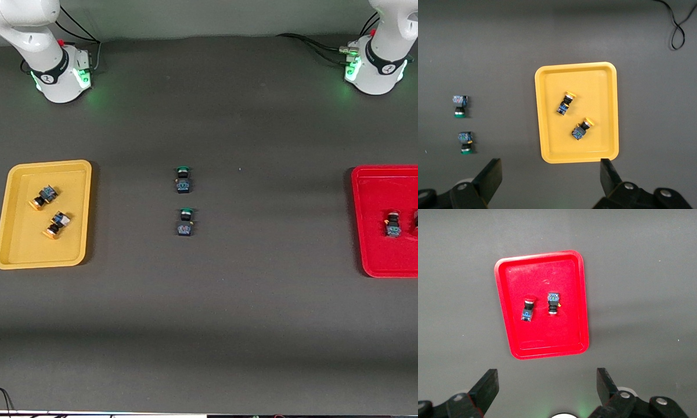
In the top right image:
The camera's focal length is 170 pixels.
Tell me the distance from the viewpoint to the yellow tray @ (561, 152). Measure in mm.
610 mm
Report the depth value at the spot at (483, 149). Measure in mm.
630 mm
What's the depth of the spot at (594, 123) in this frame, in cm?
59.2 cm
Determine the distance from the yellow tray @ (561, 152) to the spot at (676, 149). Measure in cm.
40.6 cm
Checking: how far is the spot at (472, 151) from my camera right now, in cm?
63.2 cm
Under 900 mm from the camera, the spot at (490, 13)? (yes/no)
yes
